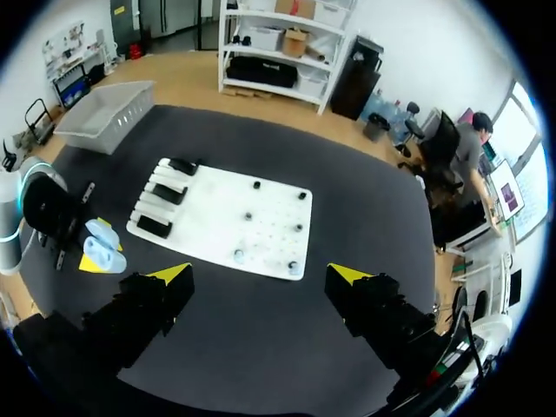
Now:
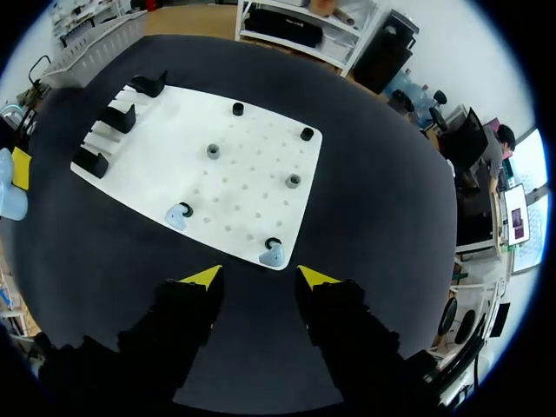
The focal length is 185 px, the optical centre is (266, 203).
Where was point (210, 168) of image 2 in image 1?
[248, 227]
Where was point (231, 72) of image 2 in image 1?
[242, 151]
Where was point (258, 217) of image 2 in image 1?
[281, 251]
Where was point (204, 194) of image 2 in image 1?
[247, 243]
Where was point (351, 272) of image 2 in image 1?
hidden
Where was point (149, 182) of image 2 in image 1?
[208, 239]
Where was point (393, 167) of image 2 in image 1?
[364, 201]
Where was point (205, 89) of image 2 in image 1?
[227, 167]
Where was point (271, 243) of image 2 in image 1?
[292, 264]
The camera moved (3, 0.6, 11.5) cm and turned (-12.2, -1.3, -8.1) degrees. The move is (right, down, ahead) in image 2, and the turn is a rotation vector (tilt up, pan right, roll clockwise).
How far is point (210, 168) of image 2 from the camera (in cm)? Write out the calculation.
Same point in image 1: (248, 227)
Lens distortion: small
Without the rotation = (248, 227) rotated by (12.2, 1.3, 8.1) degrees = (252, 185)
Parallax in x = 252 - 210 = 42 px
Pixels from centre = 252 - 266 = -14 px
Depth = (focal length * move right - pixels from centre * move ahead) / parallax = (185 * 3 - (-14) * 11.5) / 42 = (555 - (-161)) / 42 = 716 / 42 = 17.0 cm
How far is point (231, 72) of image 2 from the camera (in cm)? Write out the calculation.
Same point in image 1: (242, 151)
Lens distortion: too large to triangulate
Depth ≈ 21.4 cm
